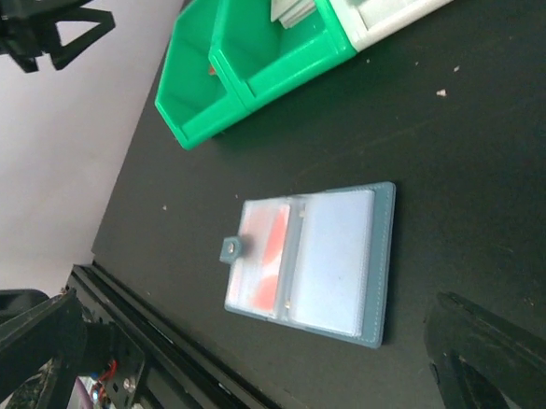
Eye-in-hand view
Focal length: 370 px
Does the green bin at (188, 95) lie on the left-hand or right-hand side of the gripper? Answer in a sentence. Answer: Relative to the gripper, the green bin at (188, 95) is on the left.
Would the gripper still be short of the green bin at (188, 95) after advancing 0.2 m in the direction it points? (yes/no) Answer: Yes
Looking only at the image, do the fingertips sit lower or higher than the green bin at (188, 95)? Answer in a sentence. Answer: In the image, the fingertips appear lower than the green bin at (188, 95).
